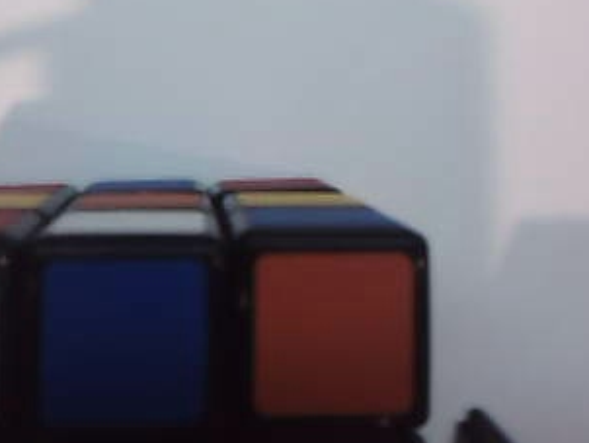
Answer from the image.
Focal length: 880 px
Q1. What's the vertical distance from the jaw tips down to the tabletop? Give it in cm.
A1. The drop is 4.3cm.

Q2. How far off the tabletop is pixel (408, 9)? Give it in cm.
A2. Its height is 0.0cm.

